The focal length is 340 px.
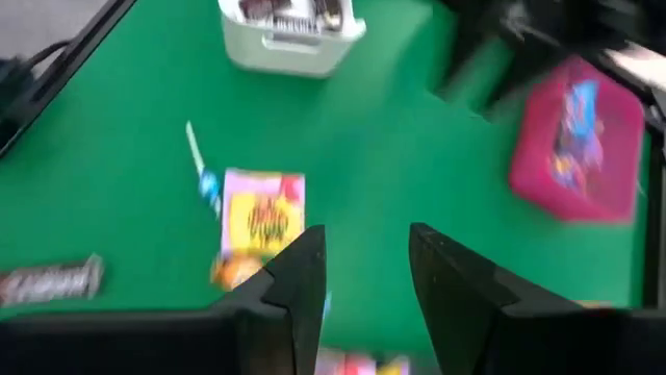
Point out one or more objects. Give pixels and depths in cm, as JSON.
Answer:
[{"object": "yellow packet", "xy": [261, 213], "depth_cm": 32.4}]

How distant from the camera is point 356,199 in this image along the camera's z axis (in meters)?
0.365

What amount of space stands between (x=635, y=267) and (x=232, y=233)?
53.2 centimetres

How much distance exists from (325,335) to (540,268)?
28.1cm

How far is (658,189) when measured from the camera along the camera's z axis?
50.4 cm

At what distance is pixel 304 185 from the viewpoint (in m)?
0.351

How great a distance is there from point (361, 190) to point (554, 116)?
0.861ft

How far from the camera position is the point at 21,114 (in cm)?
28.3

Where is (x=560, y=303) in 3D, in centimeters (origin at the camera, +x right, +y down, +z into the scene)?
(4.2, 2.2, 6.2)

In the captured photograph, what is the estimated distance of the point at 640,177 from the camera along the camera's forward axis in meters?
0.509

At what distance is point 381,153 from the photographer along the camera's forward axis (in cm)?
38.8

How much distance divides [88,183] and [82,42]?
0.141 metres

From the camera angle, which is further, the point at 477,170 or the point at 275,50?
the point at 477,170

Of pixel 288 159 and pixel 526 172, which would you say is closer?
pixel 288 159

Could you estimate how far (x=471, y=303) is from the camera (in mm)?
69

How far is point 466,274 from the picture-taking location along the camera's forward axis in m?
0.073

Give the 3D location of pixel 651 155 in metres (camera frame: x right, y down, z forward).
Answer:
(0.504, -0.048, 0.528)

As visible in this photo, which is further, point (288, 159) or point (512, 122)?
point (512, 122)
